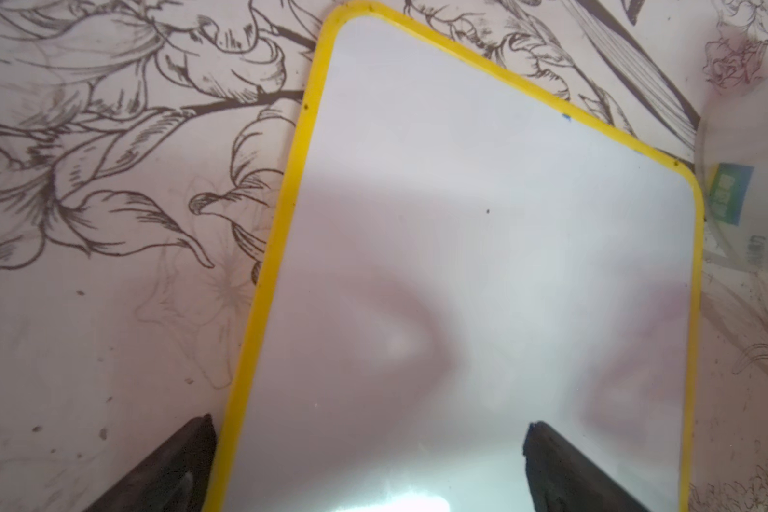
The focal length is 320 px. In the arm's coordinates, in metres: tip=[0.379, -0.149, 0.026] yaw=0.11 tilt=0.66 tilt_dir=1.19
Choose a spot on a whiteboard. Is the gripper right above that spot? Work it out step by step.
Whiteboard: pixel (478, 284)
Where the gripper would land: (354, 418)
Gap right in the image: about 0.050 m
Gap up in the image: about 0.043 m
Image right, in the arm's axes = (cos(yaw), sin(yaw)) = (cos(0.11), sin(0.11)) = (0.994, 0.110)
Image up, in the arm's axes = (-sin(yaw), cos(yaw)) = (-0.110, 0.994)
Move = gap right * image right + gap up * image up = 0.050 * (0.994, 0.110) + 0.043 * (-0.110, 0.994) = (0.045, 0.048) m
Goal = tip + move = (0.379, -0.149) + (0.045, 0.048) = (0.424, -0.101) m
Distance to move = sqrt(0.045^2 + 0.048^2) = 0.066 m
Lined up (within 0.02 m)? 0.066 >= 0.02, so no
